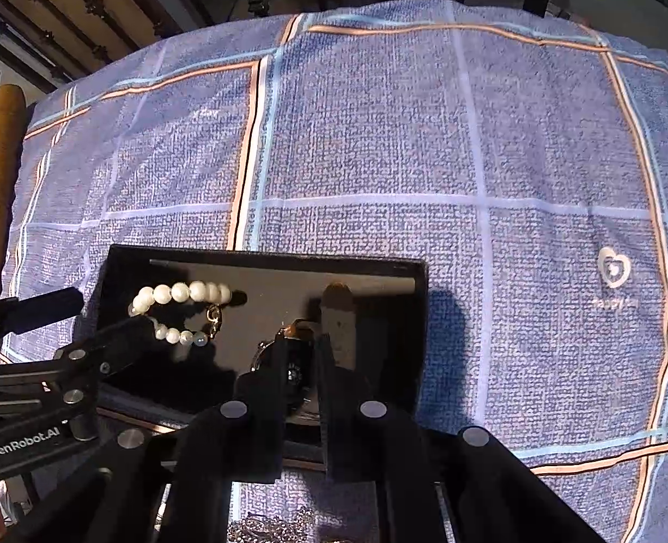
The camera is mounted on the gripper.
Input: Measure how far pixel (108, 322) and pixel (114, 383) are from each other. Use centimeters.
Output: My estimate is 4.4 cm.
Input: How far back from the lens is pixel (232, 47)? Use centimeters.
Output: The depth is 26.3 cm.
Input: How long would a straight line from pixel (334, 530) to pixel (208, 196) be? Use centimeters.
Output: Just about 24.9 cm.
